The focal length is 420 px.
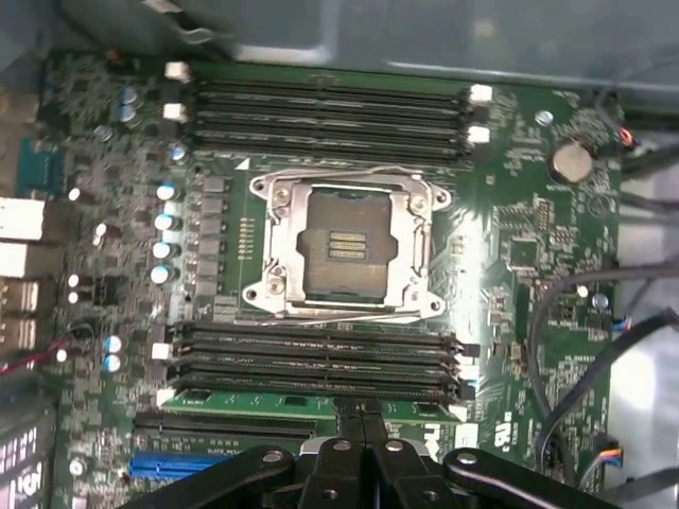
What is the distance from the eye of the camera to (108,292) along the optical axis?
0.21 m

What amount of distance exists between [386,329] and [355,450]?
0.11 metres

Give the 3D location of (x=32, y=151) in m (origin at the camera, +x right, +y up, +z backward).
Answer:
(-0.153, 0.054, -0.206)

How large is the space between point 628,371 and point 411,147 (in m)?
0.17

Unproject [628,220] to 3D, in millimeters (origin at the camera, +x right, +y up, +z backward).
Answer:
(163, 22, -232)

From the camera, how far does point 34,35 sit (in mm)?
173

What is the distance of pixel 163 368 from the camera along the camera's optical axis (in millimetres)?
195

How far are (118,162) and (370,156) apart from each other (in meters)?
0.13

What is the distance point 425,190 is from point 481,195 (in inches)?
1.19

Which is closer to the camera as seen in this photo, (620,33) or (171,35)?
(620,33)

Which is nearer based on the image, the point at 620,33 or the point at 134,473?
the point at 620,33

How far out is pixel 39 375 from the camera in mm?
212

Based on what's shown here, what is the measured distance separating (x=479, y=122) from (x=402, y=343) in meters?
0.12

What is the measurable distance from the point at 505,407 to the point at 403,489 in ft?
0.51

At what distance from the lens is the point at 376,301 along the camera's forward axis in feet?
0.70

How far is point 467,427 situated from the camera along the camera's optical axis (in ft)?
0.71

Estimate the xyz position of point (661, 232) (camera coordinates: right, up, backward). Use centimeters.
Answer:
(17.9, 1.5, -22.9)

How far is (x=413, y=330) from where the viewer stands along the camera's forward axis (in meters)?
0.22

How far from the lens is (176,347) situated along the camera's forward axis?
20.2cm

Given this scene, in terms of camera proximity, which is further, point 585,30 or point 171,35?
point 171,35

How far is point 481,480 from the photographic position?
0.303 ft
